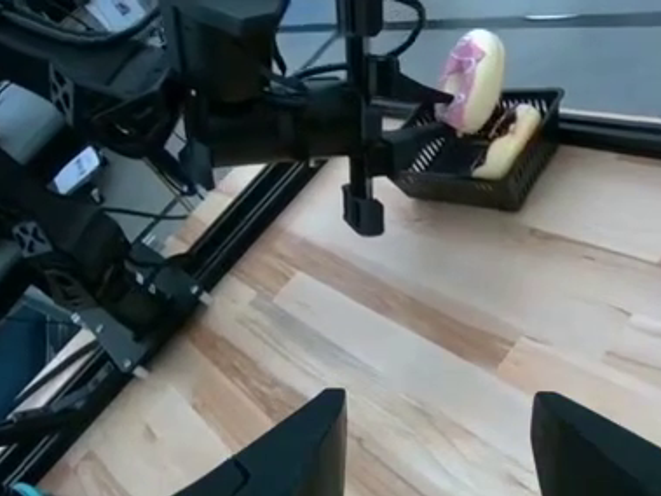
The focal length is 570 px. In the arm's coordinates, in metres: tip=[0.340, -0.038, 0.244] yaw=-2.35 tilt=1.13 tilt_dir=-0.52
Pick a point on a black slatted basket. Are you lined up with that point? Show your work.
Black slatted basket: at (478, 154)
Spot straight below the gripper: below the picture
Error right in the picture ≈ -0.033 m
Error up in the picture ≈ 0.378 m
Picture right, in the arm's axes = (cos(yaw), sin(yaw)) = (cos(-2.35), sin(-2.35)) = (-0.703, -0.711)
Picture up, in the arm's axes = (-sin(yaw), cos(yaw)) = (0.711, -0.703)
Move = error right × picture right + error up × picture up = -0.033 × (-0.703, -0.711) + 0.378 × (0.711, -0.703) = (0.292, -0.242) m
Goal = tip + move = (0.340, -0.038) + (0.292, -0.242) = (0.632, -0.280) m
Distance to move = √(0.292² + (-0.242)²) = 0.379 m
Lined up (within 0.02 m)? 0.379 ≥ 0.02, so no
